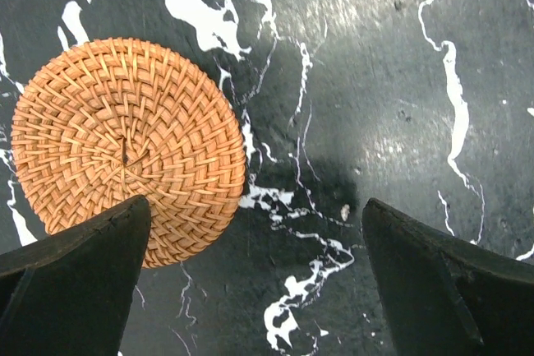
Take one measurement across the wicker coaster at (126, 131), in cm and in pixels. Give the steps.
Actual size ≈ 9.4 cm
Edges: (15, 108), (242, 187)
Size in pixels = sqrt((242 - 15)^2 + (187 - 108)^2) = 240 px
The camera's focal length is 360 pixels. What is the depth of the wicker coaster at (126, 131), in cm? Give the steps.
Depth = focal length * actual size / size in pixels = 360 * 9.4 / 240 = 14.1 cm
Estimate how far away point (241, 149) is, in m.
0.140
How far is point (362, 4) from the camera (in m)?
0.137
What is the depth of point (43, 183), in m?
0.143
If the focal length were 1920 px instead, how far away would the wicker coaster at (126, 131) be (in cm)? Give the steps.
Depth = focal length * actual size / size in pixels = 1920 * 9.4 / 240 = 75.2 cm
